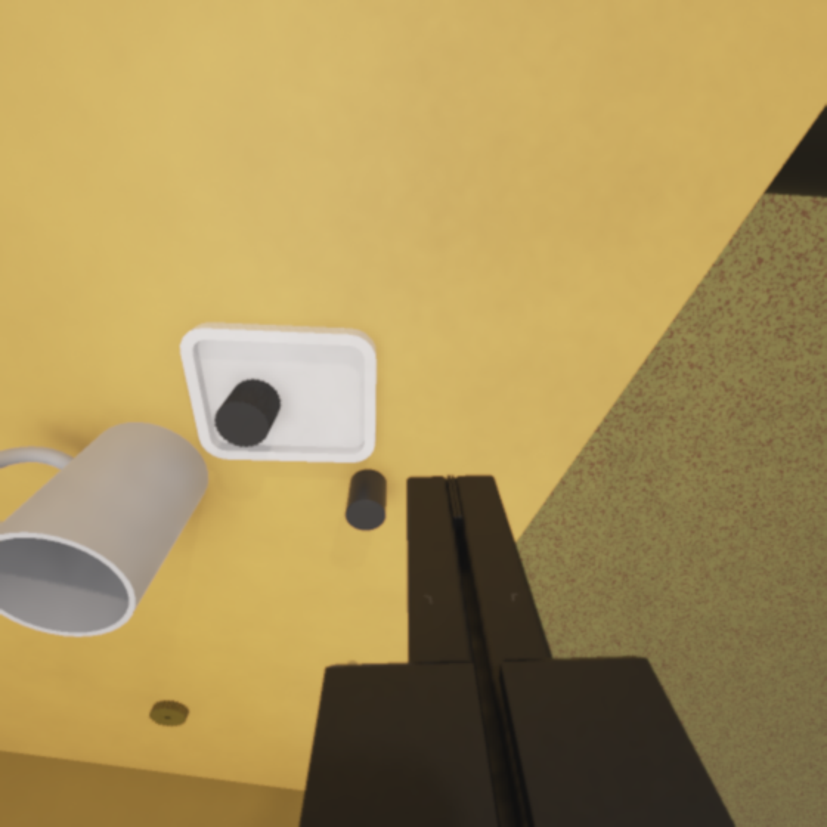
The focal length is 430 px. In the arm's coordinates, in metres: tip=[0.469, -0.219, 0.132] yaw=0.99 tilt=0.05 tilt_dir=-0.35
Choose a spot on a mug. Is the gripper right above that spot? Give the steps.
Mug: pixel (102, 517)
Spot straight below the gripper: (418, 311)
Gap right in the image ≈ -0.166 m
Gap up in the image ≈ -0.080 m
Image right, in the arm's axes = (cos(yaw), sin(yaw)) = (cos(0.99), sin(0.99)) = (0.549, 0.836)
Image up, in the arm's axes = (-sin(yaw), cos(yaw)) = (-0.836, 0.549)
Move = gap right × image right + gap up × image up = -0.166 × (0.549, 0.836) + (-0.080) × (-0.836, 0.549) = (-0.024, -0.183) m
New position = tip + move = (0.469, -0.219) + (-0.024, -0.183) = (0.445, -0.402) m
Distance to move = √((-0.024)² + (-0.183)²) = 0.185 m
Lined up (within 0.02 m)? 0.185 ≥ 0.02, so no
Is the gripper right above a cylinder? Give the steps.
Cylinder: pixel (366, 499)
Spot straight below the gripper: (418, 311)
Gap right in the image ≈ -0.036 m
Gap up in the image ≈ -0.115 m
Image right, in the arm's axes = (cos(yaw), sin(yaw)) = (cos(0.99), sin(0.99)) = (0.549, 0.836)
Image up, in the arm's axes = (-sin(yaw), cos(yaw)) = (-0.836, 0.549)
Move = gap right × image right + gap up × image up = -0.036 × (0.549, 0.836) + (-0.115) × (-0.836, 0.549) = (0.076, -0.093) m
New position = tip + move = (0.469, -0.219) + (0.076, -0.093) = (0.545, -0.312) m
Distance to move = √(0.076² + (-0.093)²) = 0.120 m
Lined up (within 0.02 m)? 0.120 ≥ 0.02, so no
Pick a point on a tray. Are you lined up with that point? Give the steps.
Tray: pixel (303, 378)
Spot straight below the gripper: (418, 311)
Gap right in the image ≈ -0.074 m
Gap up in the image ≈ -0.041 m
Image right, in the arm's axes = (cos(yaw), sin(yaw)) = (cos(0.99), sin(0.99)) = (0.549, 0.836)
Image up, in the arm's axes = (-sin(yaw), cos(yaw)) = (-0.836, 0.549)
Move = gap right × image right + gap up × image up = -0.074 × (0.549, 0.836) + (-0.041) × (-0.836, 0.549) = (-0.006, -0.084) m
New position = tip + move = (0.469, -0.219) + (-0.006, -0.084) = (0.463, -0.303) m
Distance to move = √((-0.006)² + (-0.084)²) = 0.084 m
Lined up (within 0.02 m)? 0.084 ≥ 0.02, so no
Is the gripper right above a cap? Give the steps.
Cap: pixel (248, 412)
Spot straight below the gripper: (418, 311)
Gap right in the image ≈ -0.100 m
Gap up in the image ≈ -0.048 m
Image right, in the arm's axes = (cos(yaw), sin(yaw)) = (cos(0.99), sin(0.99)) = (0.549, 0.836)
Image up, in the arm's axes = (-sin(yaw), cos(yaw)) = (-0.836, 0.549)
Move = gap right × image right + gap up × image up = -0.100 × (0.549, 0.836) + (-0.048) × (-0.836, 0.549) = (-0.015, -0.110) m
New position = tip + move = (0.469, -0.219) + (-0.015, -0.110) = (0.454, -0.329) m
Distance to move = √((-0.015)² + (-0.110)²) = 0.111 m
Lined up (within 0.02 m)? 0.111 ≥ 0.02, so no
